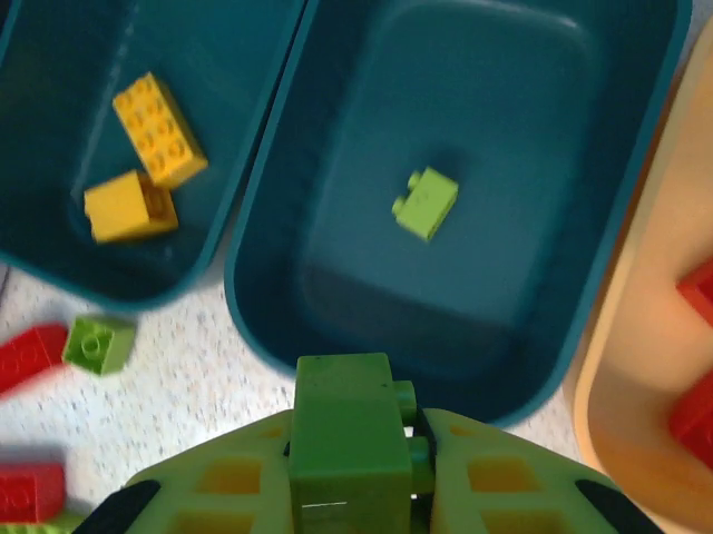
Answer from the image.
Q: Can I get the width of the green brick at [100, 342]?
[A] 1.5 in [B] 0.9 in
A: [A]
